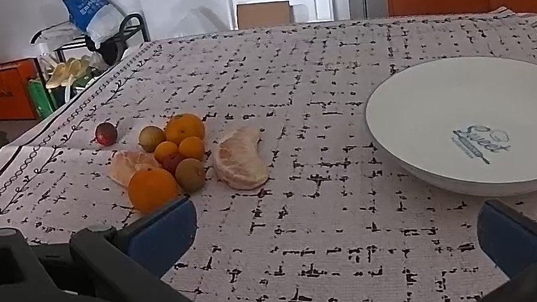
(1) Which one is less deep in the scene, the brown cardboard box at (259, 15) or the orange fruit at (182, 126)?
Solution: orange fruit
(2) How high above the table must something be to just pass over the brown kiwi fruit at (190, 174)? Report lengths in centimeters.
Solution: 1.9
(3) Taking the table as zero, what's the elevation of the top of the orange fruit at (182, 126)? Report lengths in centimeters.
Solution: 2.6
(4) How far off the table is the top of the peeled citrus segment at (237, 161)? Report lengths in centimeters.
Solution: 1.6
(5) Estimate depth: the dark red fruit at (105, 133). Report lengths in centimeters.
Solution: 42.0
